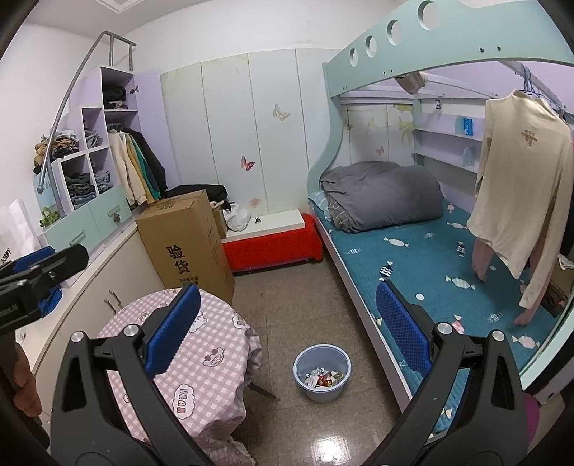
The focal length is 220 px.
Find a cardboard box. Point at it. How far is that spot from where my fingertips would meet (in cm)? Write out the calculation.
Where the fingertips would meet: pixel (290, 281), depth: about 12.9 cm
Cardboard box: pixel (220, 220), depth: about 168.8 cm
Forward = object depth - fingertip depth = 168.8 - 12.9 = 155.9 cm
Right of the fingertips: about -54.1 cm
Down from the fingertips: about -3.5 cm
Total distance = sqrt(forward^2 + right^2 + down^2) = sqrt(155.9^2 + (-54.1)^2 + (-3.5)^2) = 165.1 cm
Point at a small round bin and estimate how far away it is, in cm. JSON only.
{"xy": [327, 356], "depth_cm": 90.9}
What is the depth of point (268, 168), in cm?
188.3
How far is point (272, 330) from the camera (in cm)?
131.7
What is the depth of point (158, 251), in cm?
127.5
